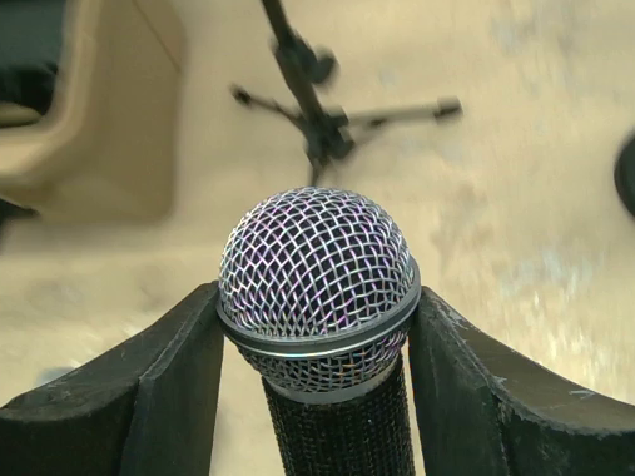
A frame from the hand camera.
What is the depth value of the point at [521, 70] (cm)? Round it. Answer in JSON.
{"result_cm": 46}
depth of the point at [609, 390]
I need it in cm. Round it. Answer in JSON.
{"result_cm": 37}
Is the point at [480, 43] located more distant from the camera compared to the point at [233, 292]? Answer in JSON.
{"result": true}
Is the distance from the camera to the point at [464, 362] smaller than the distance from the camera to the point at [170, 294]? Answer in JSON.
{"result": true}
So how far away from us is the point at [34, 307] in this picture (cm)? Round it. Answer in JSON.
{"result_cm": 47}
Distance, the point at [521, 70] to the point at [464, 362] (cm)? Round it. Answer in JSON.
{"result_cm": 42}
